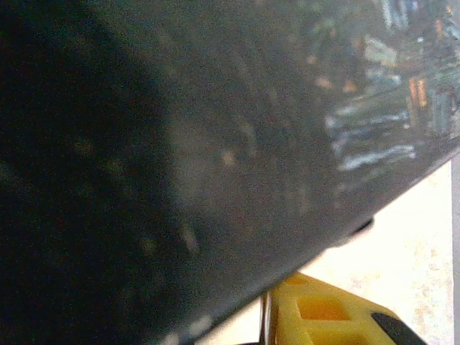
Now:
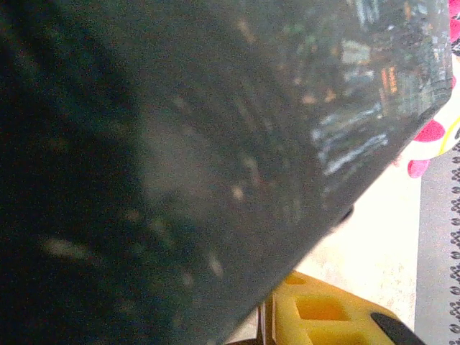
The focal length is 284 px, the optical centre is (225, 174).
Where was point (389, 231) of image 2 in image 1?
[419, 210]
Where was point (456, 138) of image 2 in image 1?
out of view
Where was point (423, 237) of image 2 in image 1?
[458, 221]
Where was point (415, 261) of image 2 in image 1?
[450, 245]
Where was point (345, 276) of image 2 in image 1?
[372, 254]
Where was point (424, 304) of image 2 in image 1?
out of view
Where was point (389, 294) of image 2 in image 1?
[424, 277]
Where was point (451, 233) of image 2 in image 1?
out of view
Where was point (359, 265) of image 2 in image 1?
[388, 243]
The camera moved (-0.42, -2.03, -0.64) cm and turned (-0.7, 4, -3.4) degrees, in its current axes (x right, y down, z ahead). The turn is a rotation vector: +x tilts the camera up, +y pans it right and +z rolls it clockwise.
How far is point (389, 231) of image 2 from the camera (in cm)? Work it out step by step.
Match in image 1: (419, 210)
Lens distortion: small
Without the rotation = (419, 210) rotated by (0.7, -4, 3.4) degrees = (389, 215)
Parallax in y = 215 − 231 = -16 px
Pixels from centre = 215 − 174 = 41 px
Depth = (focal length × move down − pixels from centre × move ahead) ÷ parallax = (284 × (-2.03) − 41 × (-0.64)) ÷ (-16) = (-576.52 − (-26.24)) ÷ (-16) = -550.28 ÷ (-16) = 34.4 cm
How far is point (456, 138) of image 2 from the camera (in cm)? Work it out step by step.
Match in image 1: out of view, so can't triangulate
Estimated depth ≈ 29.7 cm
